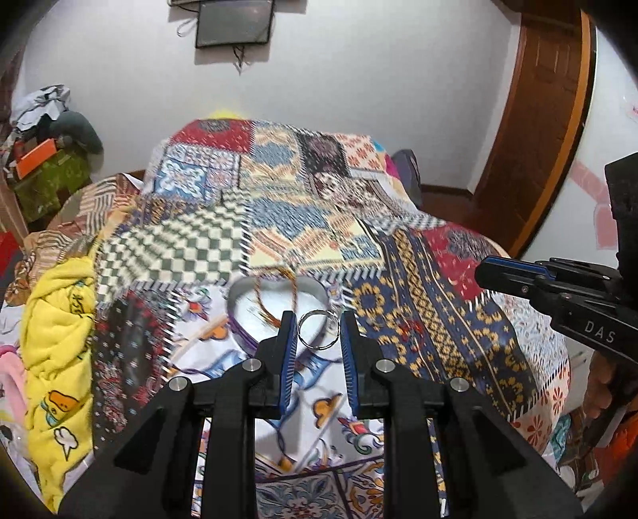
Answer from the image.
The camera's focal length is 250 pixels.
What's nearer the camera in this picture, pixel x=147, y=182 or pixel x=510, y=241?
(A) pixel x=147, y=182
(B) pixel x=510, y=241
A
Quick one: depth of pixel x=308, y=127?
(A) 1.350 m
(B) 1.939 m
A
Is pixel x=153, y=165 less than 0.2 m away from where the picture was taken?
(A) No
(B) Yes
A
